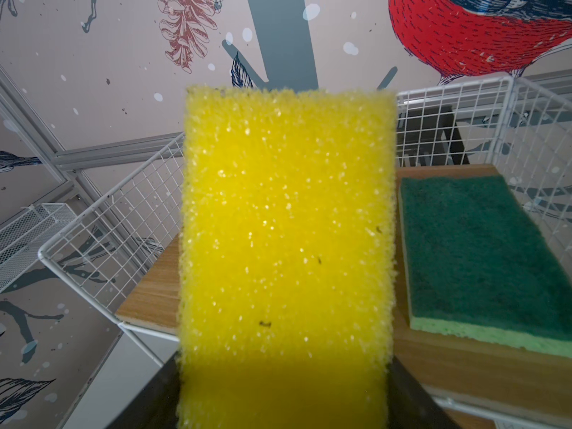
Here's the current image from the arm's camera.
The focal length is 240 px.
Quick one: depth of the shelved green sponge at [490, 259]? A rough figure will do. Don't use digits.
Thirteen centimetres
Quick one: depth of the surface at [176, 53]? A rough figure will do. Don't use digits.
Forty-one centimetres
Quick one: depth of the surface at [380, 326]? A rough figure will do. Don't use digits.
Seven centimetres
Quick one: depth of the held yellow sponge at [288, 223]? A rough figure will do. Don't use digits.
Seven centimetres
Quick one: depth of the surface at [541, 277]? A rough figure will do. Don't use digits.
Twelve centimetres
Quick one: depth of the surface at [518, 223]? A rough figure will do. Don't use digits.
Fifteen centimetres
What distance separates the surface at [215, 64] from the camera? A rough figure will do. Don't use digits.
Forty-two centimetres
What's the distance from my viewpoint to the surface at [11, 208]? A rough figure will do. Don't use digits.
Fifty centimetres
